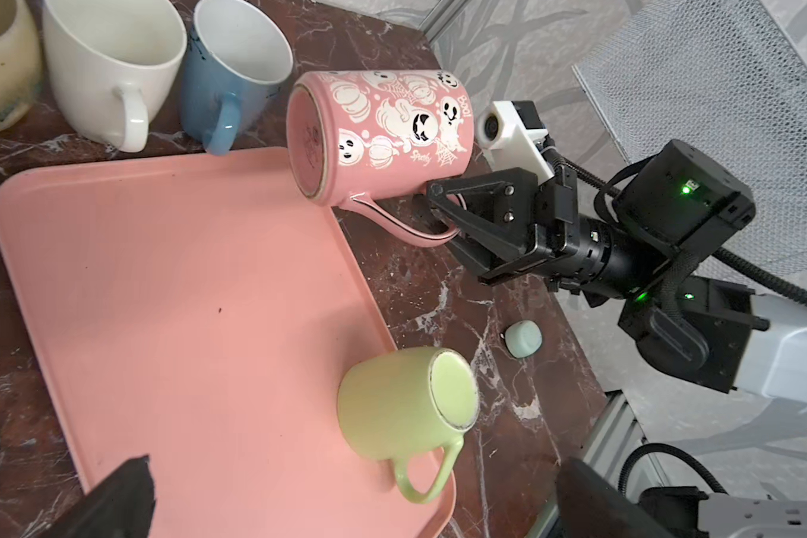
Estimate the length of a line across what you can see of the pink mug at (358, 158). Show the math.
Actual size ≈ 13.1 cm
Edge pixels: (290, 158), (470, 158)
Size in the image = 470 - 290 = 180 px
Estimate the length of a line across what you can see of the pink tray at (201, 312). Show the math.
Actual size ≈ 27.1 cm
Edge pixels: (69, 446), (381, 316)
Size in the image = sqrt((381 - 69)^2 + (446 - 316)^2) = 338 px
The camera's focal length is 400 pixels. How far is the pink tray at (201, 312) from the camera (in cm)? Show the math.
Depth = focal length * actual size / size in the image = 400 * 27.1 / 338 = 32.1 cm
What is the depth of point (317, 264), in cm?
40.8
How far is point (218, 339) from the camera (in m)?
0.320
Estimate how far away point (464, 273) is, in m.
0.558
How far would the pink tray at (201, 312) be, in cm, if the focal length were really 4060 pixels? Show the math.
Depth = focal length * actual size / size in the image = 4060 * 27.1 / 338 = 325.5 cm
